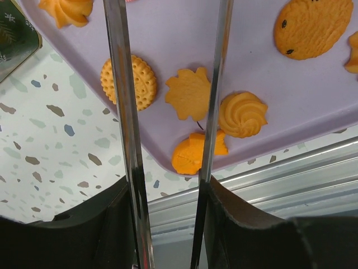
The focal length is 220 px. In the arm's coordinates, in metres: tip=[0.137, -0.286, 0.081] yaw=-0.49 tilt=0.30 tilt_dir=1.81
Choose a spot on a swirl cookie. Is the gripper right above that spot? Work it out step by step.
Swirl cookie: pixel (244, 114)
Spot straight below the gripper: (186, 122)
Gap right in the picture ≈ 0.047 m
Gap up in the picture ≈ 0.022 m
Picture right, in the arm's axes = (cos(yaw), sin(yaw)) = (cos(-0.49), sin(-0.49)) = (0.882, -0.471)
Picture up, in the arm's axes = (-sin(yaw), cos(yaw)) = (0.471, 0.882)
Move = gap right * picture right + gap up * picture up = 0.047 * (0.882, -0.471) + 0.022 * (0.471, 0.882) = (0.052, -0.003) m
Target = tip + move = (0.137, -0.286) + (0.052, -0.003) = (0.189, -0.289) m
Length of the move = sqrt(0.052^2 + (-0.003)^2) = 0.052 m
Lined up (within 0.02 m)? 0.052 >= 0.02, so no
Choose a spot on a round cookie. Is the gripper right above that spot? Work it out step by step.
Round cookie: pixel (143, 82)
Spot straight below the gripper: (186, 122)
Gap right in the picture ≈ -0.035 m
Gap up in the picture ≈ 0.039 m
Picture right, in the arm's axes = (cos(yaw), sin(yaw)) = (cos(-0.49), sin(-0.49)) = (0.882, -0.471)
Picture up, in the arm's axes = (-sin(yaw), cos(yaw)) = (0.471, 0.882)
Move = gap right * picture right + gap up * picture up = -0.035 * (0.882, -0.471) + 0.039 * (0.471, 0.882) = (-0.013, 0.051) m
Target = tip + move = (0.137, -0.286) + (-0.013, 0.051) = (0.124, -0.235) m
Length of the move = sqrt((-0.013)^2 + 0.051^2) = 0.053 m
Lined up (within 0.02 m)? 0.053 >= 0.02, so no
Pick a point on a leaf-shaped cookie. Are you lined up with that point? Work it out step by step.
Leaf-shaped cookie: pixel (190, 93)
Spot straight below the gripper: (186, 122)
Gap right in the picture ≈ 0.004 m
Gap up in the picture ≈ 0.036 m
Picture right, in the arm's axes = (cos(yaw), sin(yaw)) = (cos(-0.49), sin(-0.49)) = (0.882, -0.471)
Picture up, in the arm's axes = (-sin(yaw), cos(yaw)) = (0.471, 0.882)
Move = gap right * picture right + gap up * picture up = 0.004 * (0.882, -0.471) + 0.036 * (0.471, 0.882) = (0.020, 0.030) m
Target = tip + move = (0.137, -0.286) + (0.020, 0.030) = (0.157, -0.256) m
Length of the move = sqrt(0.020^2 + 0.030^2) = 0.036 m
Lined up (within 0.02 m)? 0.036 >= 0.02, so no
